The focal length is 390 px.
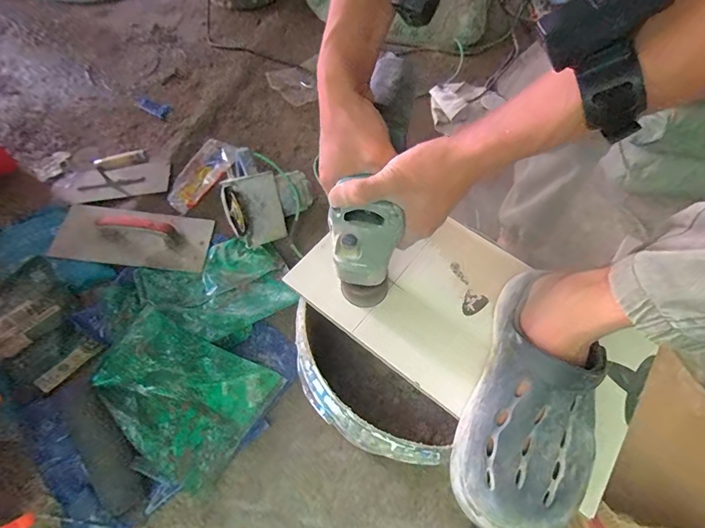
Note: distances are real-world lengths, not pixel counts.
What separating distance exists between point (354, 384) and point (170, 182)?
2.517 feet

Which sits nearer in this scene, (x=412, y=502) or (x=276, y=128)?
(x=412, y=502)

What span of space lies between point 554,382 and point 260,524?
57.2cm

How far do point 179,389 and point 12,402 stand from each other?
291 mm

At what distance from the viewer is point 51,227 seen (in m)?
0.916

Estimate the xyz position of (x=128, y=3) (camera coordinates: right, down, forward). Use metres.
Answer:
(-0.812, -0.946, 1.403)

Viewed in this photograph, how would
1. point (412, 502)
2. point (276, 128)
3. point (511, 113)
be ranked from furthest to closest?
point (276, 128), point (412, 502), point (511, 113)

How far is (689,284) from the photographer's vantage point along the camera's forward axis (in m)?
0.246

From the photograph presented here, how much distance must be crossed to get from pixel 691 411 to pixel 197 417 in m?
1.001

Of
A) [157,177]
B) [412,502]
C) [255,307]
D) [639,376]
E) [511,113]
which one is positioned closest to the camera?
[511,113]

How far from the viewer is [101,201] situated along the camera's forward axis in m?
0.954

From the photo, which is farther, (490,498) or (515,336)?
(515,336)

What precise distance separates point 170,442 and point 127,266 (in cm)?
39.2

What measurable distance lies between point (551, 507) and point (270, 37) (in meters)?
1.482

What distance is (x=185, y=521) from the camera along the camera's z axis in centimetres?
65.6

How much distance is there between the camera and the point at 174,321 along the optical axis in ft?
2.471

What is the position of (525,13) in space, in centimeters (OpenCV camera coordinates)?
(62.2, -90.3, 139.1)

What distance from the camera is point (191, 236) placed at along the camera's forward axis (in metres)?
0.910

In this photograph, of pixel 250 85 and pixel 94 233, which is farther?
pixel 250 85

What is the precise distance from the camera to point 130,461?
65.6 cm

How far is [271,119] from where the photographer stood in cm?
112.1

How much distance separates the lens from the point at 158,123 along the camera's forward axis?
1.097 m

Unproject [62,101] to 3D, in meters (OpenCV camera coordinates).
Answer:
(-0.866, -0.486, 1.155)
